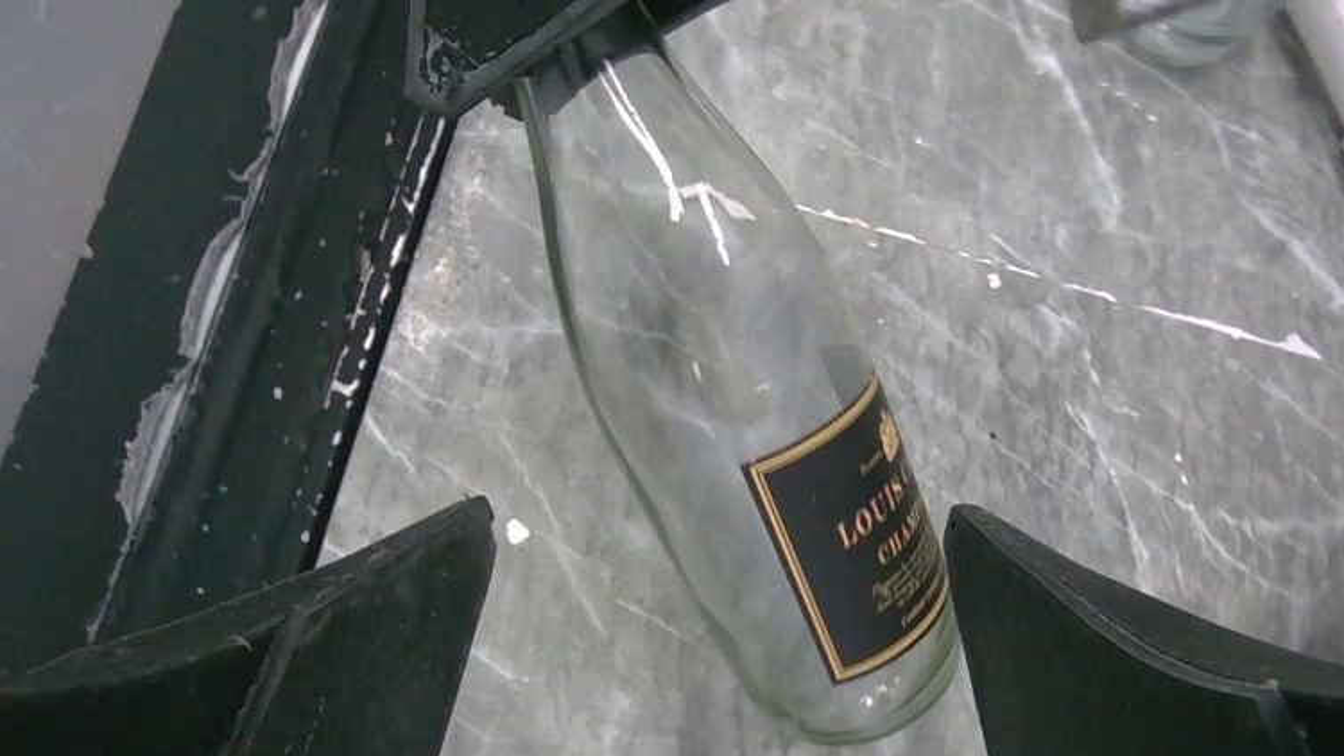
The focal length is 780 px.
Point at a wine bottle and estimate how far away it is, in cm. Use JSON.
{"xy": [721, 359], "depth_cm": 20.3}
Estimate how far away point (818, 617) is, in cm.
22.4
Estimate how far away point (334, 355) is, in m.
0.319
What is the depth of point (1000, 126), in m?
0.380
